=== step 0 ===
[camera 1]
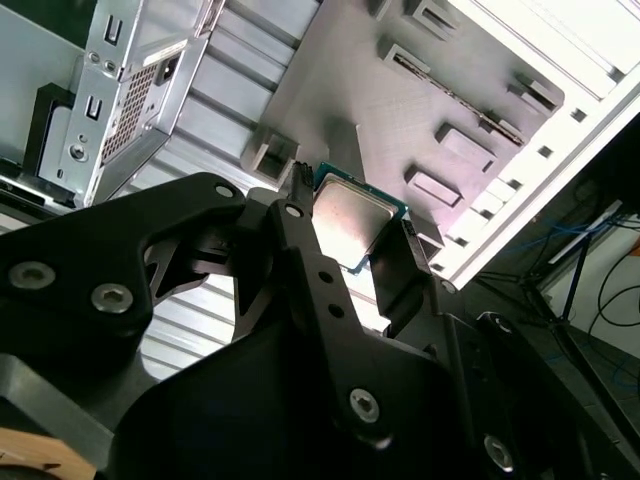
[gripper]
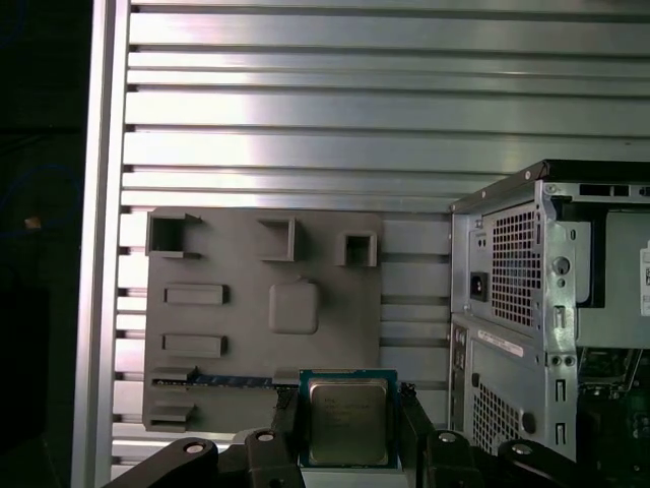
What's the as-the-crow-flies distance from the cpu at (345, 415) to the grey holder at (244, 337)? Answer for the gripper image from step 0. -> Somewhere around 24.2 centimetres.
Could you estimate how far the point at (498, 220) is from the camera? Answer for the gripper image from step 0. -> Depth: 30.9 centimetres.
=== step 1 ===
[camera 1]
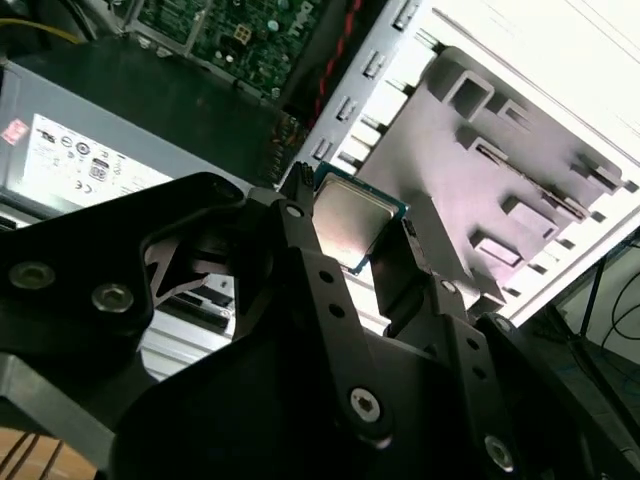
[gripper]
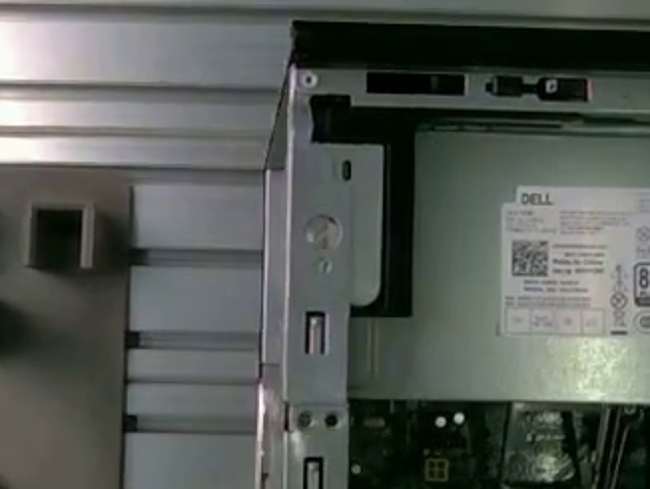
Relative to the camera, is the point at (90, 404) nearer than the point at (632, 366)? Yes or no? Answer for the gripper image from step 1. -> no
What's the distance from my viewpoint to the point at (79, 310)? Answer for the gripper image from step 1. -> Roughly 36.1 centimetres from the viewpoint.
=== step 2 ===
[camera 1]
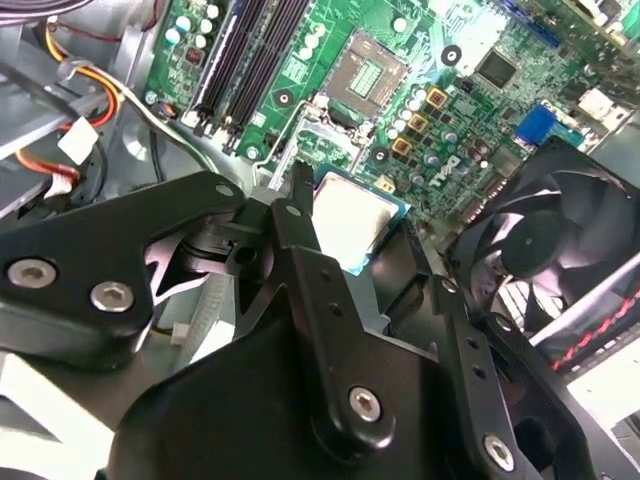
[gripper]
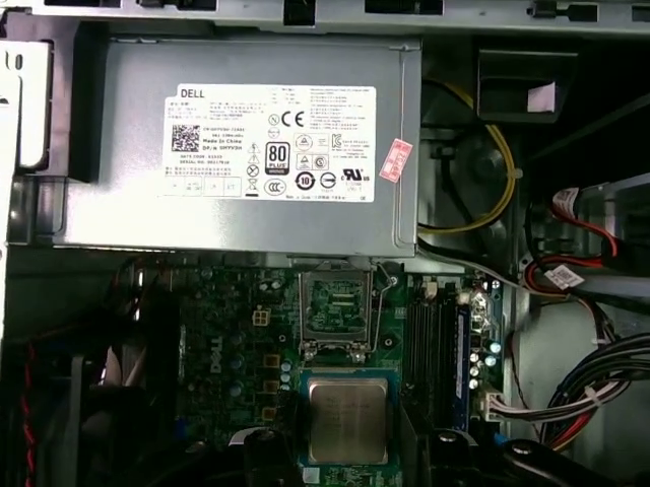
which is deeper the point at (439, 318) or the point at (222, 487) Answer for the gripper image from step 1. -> That would be the point at (222, 487).
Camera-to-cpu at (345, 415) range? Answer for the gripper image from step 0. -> Estimated at 14.7 centimetres.
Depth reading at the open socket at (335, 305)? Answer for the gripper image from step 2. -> The camera is 28.5 centimetres from the open socket at (335, 305).
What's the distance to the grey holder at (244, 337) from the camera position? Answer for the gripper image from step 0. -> Maybe 37.3 centimetres.
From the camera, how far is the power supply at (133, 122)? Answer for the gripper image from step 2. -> 14.7 centimetres, roughly.
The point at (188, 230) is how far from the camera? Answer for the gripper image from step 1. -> It's roughly 37.7 centimetres from the lens.
